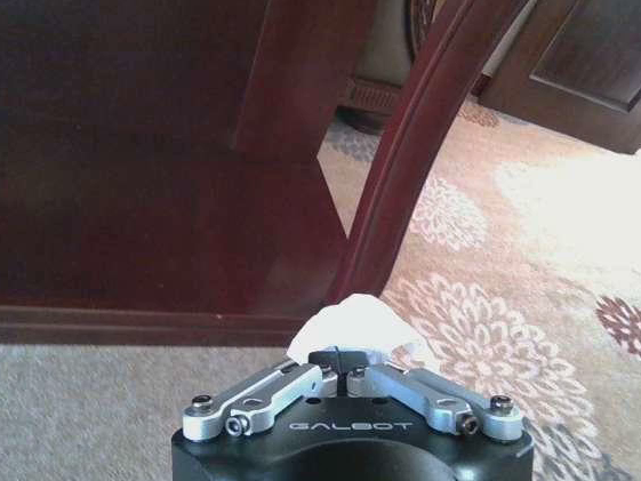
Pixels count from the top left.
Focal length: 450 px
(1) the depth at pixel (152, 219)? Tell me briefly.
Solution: 26.4 inches from the camera.
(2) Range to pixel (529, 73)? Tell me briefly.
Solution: I'd estimate 72.5 inches.
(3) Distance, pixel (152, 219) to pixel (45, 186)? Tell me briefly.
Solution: Roughly 6.2 inches.
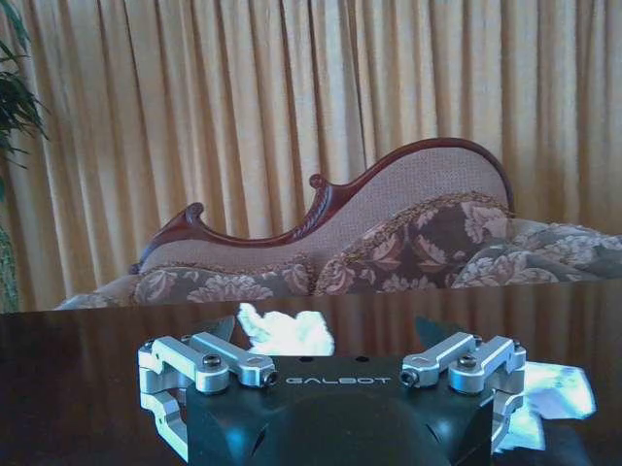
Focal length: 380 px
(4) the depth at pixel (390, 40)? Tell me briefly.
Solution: 80.4 inches from the camera.
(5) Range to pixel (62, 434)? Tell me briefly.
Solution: I'd estimate 9.7 inches.
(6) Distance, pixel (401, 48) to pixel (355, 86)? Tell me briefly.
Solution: Roughly 12.9 inches.
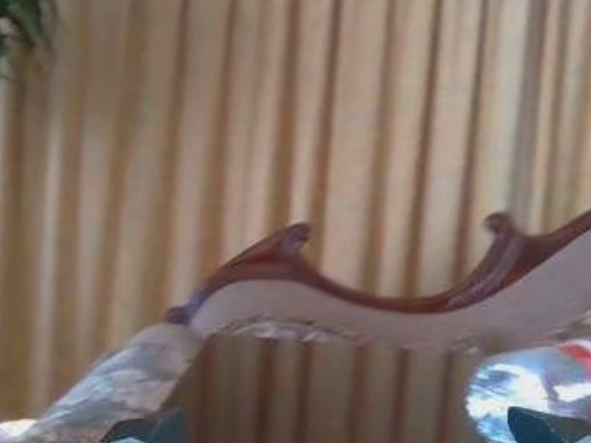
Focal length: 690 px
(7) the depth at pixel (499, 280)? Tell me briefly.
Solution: 74.0 inches from the camera.
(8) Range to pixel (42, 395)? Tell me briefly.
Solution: I'd estimate 92.9 inches.
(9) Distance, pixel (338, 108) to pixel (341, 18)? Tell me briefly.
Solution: Roughly 12.1 inches.
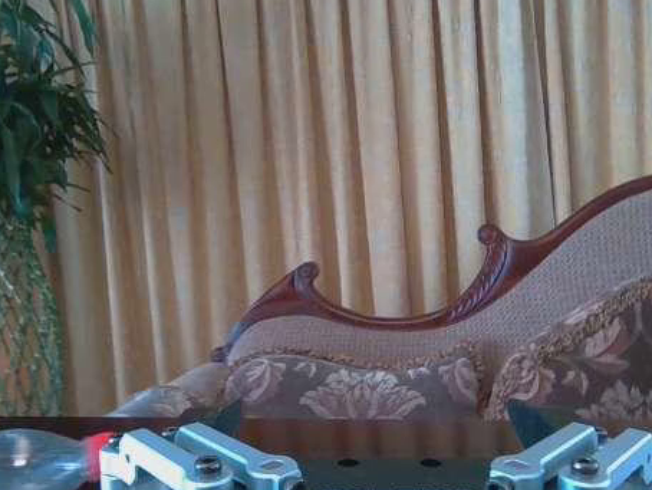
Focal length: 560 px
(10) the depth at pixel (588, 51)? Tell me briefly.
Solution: 79.6 inches from the camera.
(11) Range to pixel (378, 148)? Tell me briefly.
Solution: I'd estimate 86.2 inches.
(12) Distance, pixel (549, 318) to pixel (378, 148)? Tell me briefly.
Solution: Roughly 39.0 inches.
